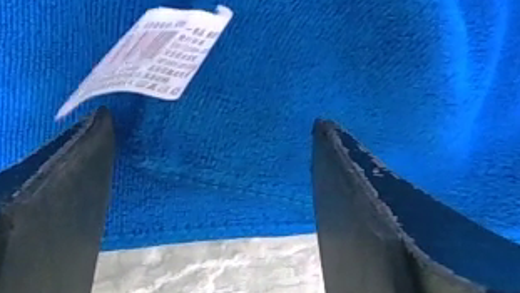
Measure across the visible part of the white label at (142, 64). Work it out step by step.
Real size ~ 1.8 cm
Endpoints: (118, 42), (179, 97)
Size in the image = sqrt((179 - 118)**2 + (97 - 42)**2) = 82 px
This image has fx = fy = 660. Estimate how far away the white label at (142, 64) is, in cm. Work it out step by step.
Distance from the camera = focal length * real size / size in the image = 660 * 1.8 / 82 = 14.5 cm
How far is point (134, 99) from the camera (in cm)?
14.8
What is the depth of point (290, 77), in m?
0.15
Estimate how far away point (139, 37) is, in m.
0.14
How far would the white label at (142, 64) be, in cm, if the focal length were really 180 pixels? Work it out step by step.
Distance from the camera = focal length * real size / size in the image = 180 * 1.8 / 82 = 4.0 cm
